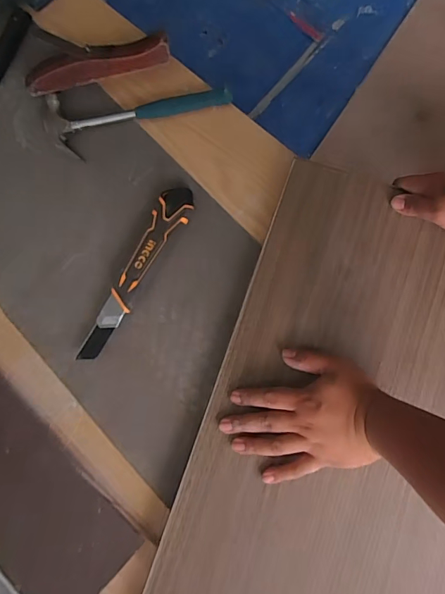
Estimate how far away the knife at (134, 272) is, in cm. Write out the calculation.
Edge pixels: (184, 185), (94, 359)
True size parallel to the image plane ≈ 24.3 cm
Size in pixels = √((184 − 94)² + (359 − 185)²) = 196 px
Focal length ≈ 430 px
Depth = focal length × true size ÷ size in pixels = 430 × 24.3 ÷ 196 = 53.3 cm
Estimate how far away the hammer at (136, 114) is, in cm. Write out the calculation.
Edge pixels: (45, 108), (231, 102)
True size parallel to the image plane ≈ 24.9 cm
Size in pixels = √((231 − 45)² + (108 − 102)²) = 186 px
Depth = focal length × true size ÷ size in pixels = 430 × 24.9 ÷ 186 = 57.6 cm
